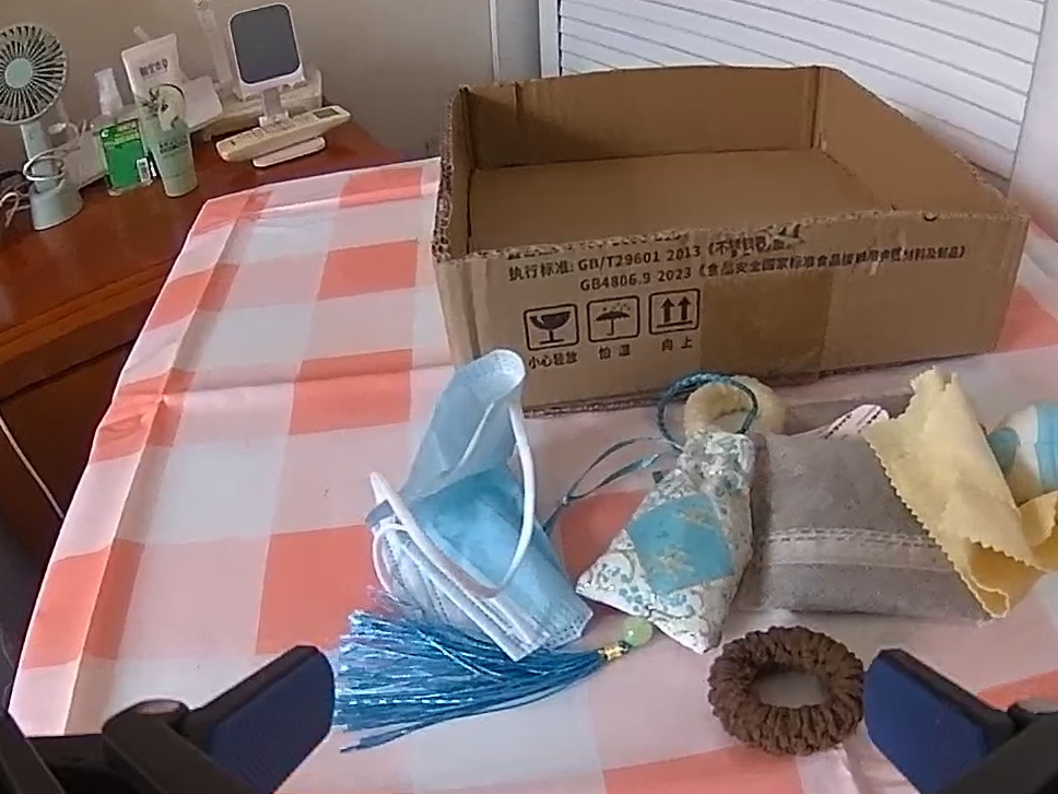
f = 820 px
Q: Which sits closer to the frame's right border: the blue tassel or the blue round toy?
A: the blue round toy
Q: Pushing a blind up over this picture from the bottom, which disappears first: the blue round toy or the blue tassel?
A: the blue tassel
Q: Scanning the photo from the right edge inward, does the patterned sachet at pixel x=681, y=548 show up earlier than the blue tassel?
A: yes
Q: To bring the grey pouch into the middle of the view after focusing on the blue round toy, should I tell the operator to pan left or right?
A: left
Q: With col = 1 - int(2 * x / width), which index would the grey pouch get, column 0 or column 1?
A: column 0
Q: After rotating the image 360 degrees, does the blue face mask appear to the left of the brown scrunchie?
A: yes
